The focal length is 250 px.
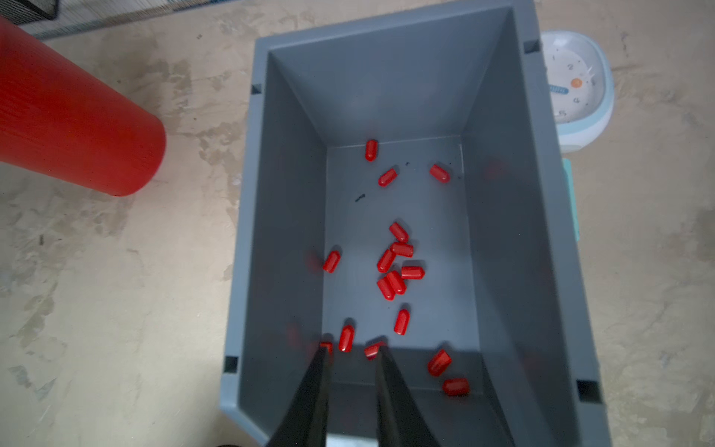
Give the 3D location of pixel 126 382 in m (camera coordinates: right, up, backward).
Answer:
(-0.230, -0.152, -0.254)

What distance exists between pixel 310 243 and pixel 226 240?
116mm

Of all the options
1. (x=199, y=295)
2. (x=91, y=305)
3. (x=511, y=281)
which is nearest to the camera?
(x=511, y=281)

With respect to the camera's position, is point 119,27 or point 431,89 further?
point 119,27

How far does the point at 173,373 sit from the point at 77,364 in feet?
0.40

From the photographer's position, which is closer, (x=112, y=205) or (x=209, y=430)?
(x=209, y=430)

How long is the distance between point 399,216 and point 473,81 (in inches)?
4.47

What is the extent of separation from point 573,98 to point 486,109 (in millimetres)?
91

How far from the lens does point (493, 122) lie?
0.513 ft

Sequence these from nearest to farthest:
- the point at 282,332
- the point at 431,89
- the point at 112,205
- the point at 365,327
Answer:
1. the point at 282,332
2. the point at 431,89
3. the point at 365,327
4. the point at 112,205

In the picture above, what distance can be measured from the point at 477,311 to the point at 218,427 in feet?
0.81

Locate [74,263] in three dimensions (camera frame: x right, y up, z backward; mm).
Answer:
(-334, -47, -300)

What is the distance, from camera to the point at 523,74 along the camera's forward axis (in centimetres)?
12.0

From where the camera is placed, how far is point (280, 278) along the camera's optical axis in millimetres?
159

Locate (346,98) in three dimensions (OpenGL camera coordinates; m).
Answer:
(-0.005, 0.088, -0.193)

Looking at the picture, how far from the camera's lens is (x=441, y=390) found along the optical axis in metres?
0.20

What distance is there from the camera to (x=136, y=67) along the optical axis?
0.35 metres

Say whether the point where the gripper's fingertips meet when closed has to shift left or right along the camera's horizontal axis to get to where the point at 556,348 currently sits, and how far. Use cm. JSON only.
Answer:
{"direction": "right", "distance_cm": 7.9}

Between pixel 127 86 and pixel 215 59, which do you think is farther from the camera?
pixel 127 86

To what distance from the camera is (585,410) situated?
0.09 metres

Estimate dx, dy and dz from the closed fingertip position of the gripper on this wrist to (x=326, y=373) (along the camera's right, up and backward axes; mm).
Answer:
(-10, 0, 6)

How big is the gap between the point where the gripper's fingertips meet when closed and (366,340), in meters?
0.13

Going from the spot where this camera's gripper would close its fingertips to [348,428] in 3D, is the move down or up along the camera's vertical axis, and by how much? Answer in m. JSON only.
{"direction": "down", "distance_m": 0.067}

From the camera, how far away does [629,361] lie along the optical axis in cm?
18.1

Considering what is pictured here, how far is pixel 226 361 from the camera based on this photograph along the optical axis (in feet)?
0.40

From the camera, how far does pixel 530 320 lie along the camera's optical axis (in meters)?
0.12

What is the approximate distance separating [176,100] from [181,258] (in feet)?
0.64
